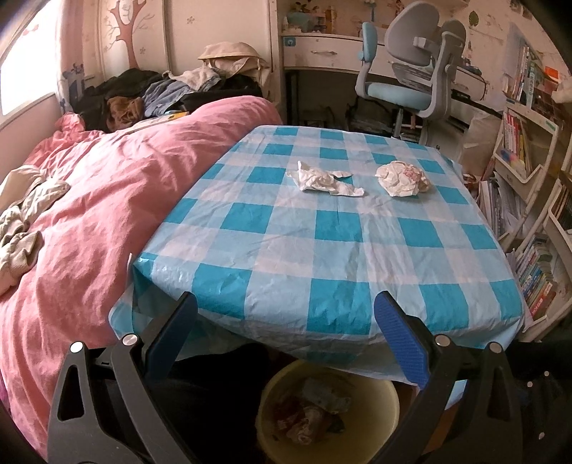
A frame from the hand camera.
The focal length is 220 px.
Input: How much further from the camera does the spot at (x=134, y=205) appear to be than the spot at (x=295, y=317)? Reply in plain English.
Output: 69 mm, approximately.
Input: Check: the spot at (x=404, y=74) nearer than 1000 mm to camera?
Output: yes
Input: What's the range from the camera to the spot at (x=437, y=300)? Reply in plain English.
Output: Approximately 170 mm.
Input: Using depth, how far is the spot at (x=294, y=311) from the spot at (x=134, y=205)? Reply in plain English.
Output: I'd say 244 mm.
